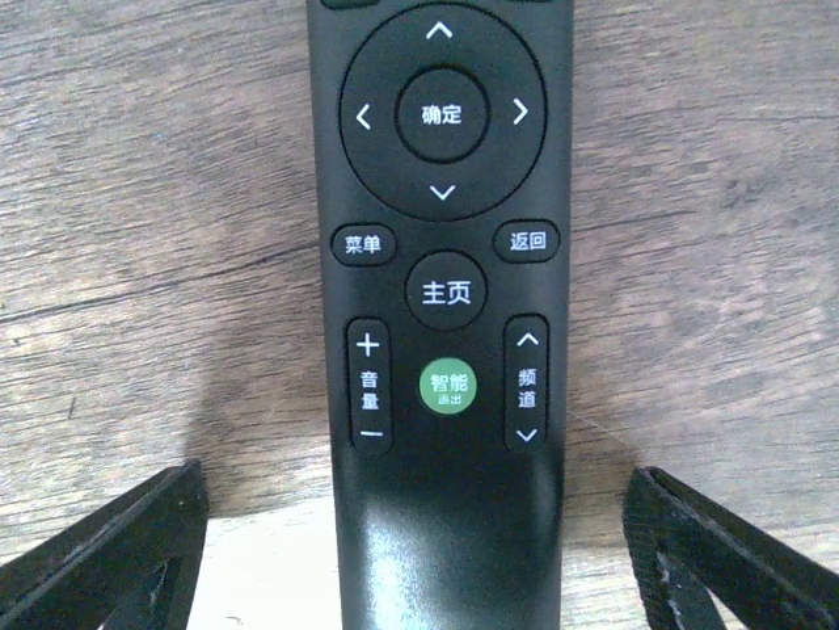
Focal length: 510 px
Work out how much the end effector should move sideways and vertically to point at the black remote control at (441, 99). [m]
Shift 0.002 metres right and 0.069 metres up.
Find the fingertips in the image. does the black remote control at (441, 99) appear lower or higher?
In the image, the black remote control at (441, 99) appears higher than the fingertips.
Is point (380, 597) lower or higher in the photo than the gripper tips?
Point (380, 597) is lower in the photo.
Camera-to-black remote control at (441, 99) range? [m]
Roughly 0.069 metres.
